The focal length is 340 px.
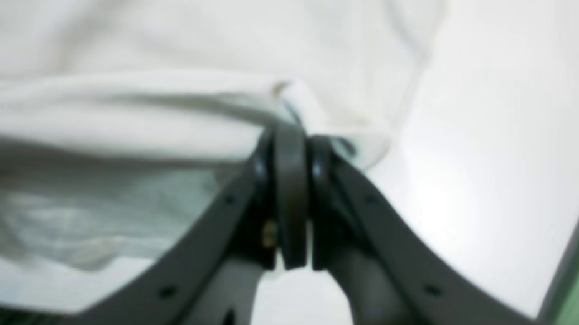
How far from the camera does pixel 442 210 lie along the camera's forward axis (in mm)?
226

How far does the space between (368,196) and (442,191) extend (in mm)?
160

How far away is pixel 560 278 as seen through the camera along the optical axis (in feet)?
0.831

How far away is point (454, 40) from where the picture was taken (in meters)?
0.203

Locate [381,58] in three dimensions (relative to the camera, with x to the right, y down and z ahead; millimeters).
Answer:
(54, -60, 198)

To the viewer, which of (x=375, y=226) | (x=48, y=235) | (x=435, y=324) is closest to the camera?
(x=435, y=324)

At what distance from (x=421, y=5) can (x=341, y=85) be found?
0.066 meters

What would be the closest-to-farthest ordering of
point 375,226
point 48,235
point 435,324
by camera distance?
1. point 435,324
2. point 375,226
3. point 48,235

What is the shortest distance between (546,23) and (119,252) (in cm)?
28.8

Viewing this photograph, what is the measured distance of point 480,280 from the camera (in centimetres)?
24.2

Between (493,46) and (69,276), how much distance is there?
0.914 feet

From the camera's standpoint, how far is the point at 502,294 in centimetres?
24.8

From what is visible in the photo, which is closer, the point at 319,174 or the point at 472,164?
the point at 319,174

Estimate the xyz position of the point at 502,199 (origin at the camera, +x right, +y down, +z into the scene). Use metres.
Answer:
(0.149, 0.026, 0.232)

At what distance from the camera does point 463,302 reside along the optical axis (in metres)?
0.054

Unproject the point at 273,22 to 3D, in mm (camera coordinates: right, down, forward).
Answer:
(-8, -74, 185)

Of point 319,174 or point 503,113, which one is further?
point 503,113

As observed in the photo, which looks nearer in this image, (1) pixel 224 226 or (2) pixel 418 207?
(1) pixel 224 226

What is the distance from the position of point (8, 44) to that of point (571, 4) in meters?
0.320

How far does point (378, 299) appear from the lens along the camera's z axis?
6.7cm

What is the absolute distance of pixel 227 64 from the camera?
0.606ft

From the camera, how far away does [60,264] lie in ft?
0.596
